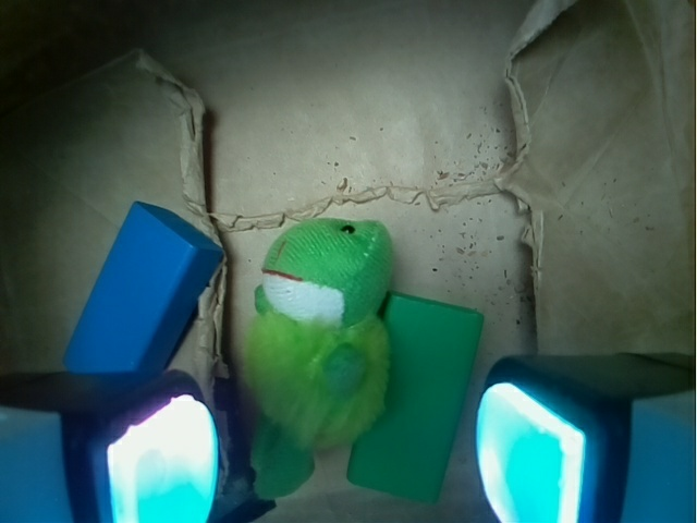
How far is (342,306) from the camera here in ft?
0.29

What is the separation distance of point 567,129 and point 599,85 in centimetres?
1.8

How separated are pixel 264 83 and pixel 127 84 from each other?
5.3 cm

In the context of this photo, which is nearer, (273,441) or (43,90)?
(273,441)

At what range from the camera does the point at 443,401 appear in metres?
0.10

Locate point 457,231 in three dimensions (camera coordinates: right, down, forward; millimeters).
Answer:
(41, -11, 114)

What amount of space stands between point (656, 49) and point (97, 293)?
194 millimetres

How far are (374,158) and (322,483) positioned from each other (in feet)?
0.36

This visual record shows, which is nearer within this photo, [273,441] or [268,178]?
[273,441]

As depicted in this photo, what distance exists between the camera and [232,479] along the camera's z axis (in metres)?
0.12

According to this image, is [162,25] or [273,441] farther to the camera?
[162,25]

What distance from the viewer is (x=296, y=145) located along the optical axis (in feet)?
0.40

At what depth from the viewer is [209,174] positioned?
0.411 feet

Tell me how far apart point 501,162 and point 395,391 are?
78mm

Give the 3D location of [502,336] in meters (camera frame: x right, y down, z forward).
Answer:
(0.054, 0.022, 0.110)

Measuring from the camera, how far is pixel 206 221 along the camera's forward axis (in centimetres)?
12.0

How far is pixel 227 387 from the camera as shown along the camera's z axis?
12.2 centimetres

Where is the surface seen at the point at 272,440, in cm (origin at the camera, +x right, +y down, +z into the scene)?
(-1.6, 4.8, 9.7)

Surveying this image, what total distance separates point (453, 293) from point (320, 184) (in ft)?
0.18

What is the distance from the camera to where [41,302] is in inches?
5.29

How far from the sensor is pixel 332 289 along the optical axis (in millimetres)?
88
